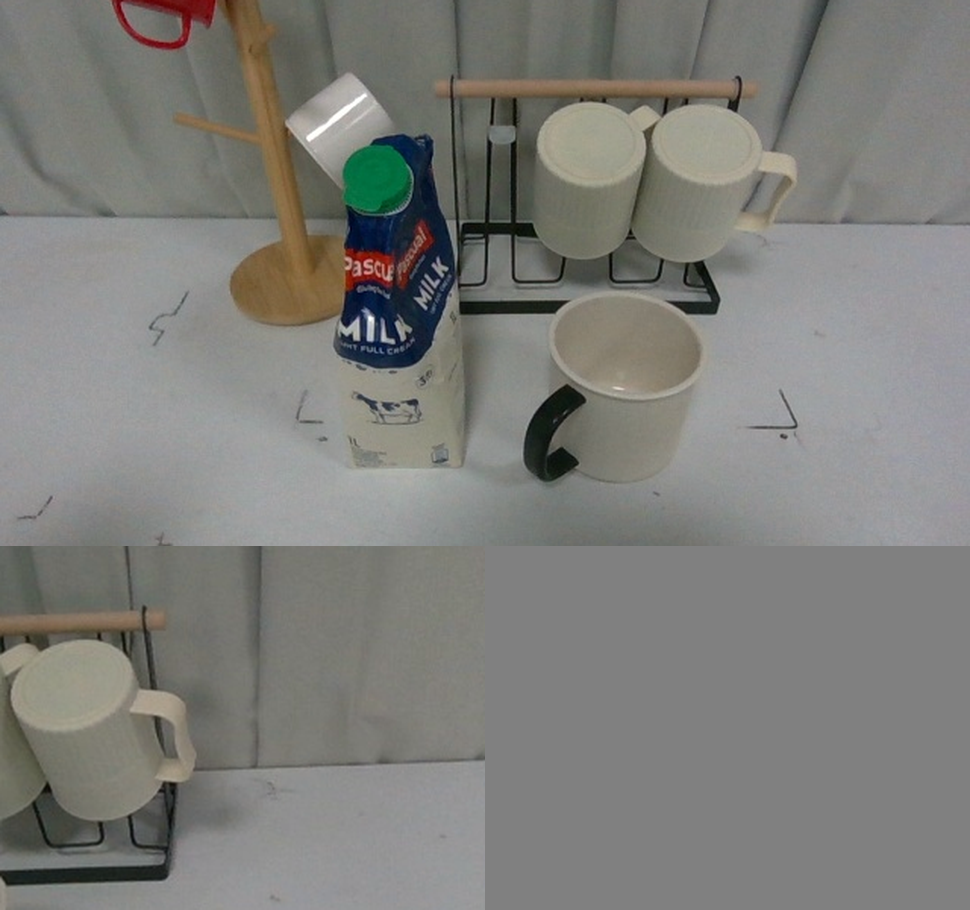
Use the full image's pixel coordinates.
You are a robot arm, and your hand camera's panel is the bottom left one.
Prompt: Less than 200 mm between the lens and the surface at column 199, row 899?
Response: No

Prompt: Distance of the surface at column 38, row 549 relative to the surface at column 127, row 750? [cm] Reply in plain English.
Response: Straight-line distance, the surface at column 127, row 750 to the surface at column 38, row 549: 17.2 cm.

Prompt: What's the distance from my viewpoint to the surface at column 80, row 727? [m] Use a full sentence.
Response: The distance from the camera to the surface at column 80, row 727 is 0.417 m.

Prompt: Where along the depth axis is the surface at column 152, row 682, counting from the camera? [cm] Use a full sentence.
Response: From the viewpoint of this photo, the surface at column 152, row 682 is 50.3 cm away.

